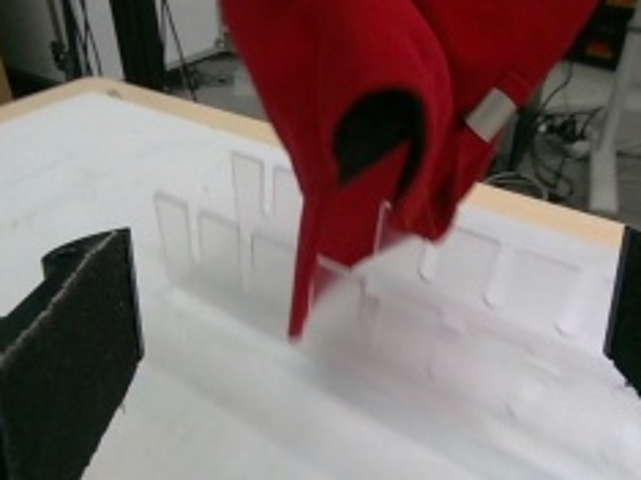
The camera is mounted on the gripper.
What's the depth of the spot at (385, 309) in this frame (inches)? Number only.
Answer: 10.6
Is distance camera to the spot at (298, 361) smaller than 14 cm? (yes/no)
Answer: no
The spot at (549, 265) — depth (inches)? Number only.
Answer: 11.1
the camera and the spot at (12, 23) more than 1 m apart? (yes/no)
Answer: yes
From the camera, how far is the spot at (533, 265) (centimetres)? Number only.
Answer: 28.9
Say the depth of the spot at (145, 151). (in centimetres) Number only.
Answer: 53.7
